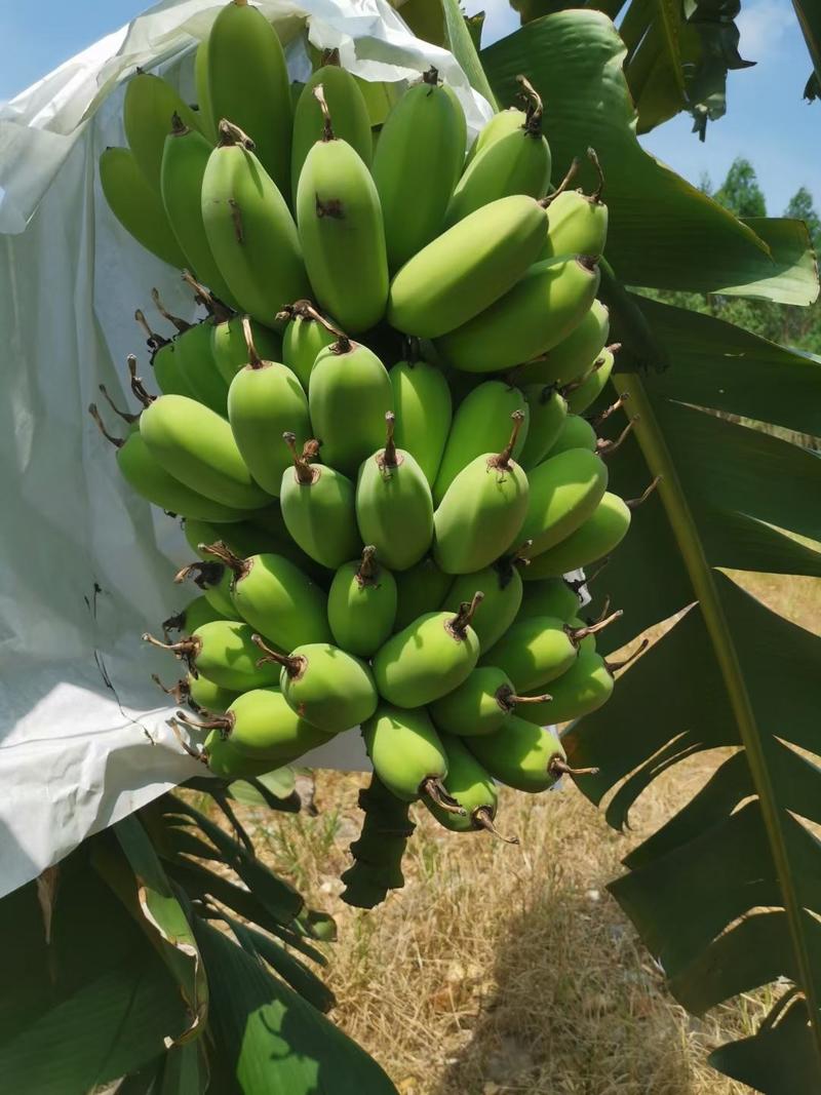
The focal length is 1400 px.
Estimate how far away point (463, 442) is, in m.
0.663
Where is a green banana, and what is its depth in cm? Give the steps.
Location: (342, 231)
Edge pixels: (317, 84), (357, 331)
Apparent size = sqrt((357 - 317)^2 + (331 - 84)^2) = 250 px
True size: about 11.5 cm
Depth = focal length * true size / apparent size = 1400 * 11.5 / 250 = 64.4 cm
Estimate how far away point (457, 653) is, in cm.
61.5
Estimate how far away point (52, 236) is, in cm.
84.7
